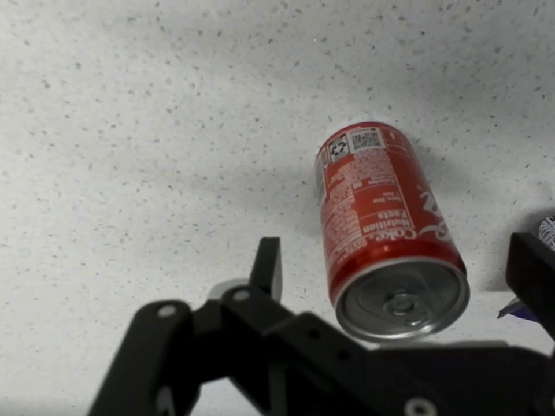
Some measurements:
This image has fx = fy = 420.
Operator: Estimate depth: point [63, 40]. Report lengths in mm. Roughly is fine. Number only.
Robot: 203
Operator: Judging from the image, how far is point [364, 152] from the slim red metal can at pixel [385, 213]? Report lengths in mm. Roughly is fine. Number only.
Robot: 45
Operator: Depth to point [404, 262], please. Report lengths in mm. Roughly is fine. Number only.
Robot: 149
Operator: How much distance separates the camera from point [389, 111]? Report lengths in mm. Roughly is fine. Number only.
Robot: 223
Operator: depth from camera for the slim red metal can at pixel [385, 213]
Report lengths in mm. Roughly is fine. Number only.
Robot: 166
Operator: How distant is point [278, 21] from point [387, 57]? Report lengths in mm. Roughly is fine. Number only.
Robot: 56
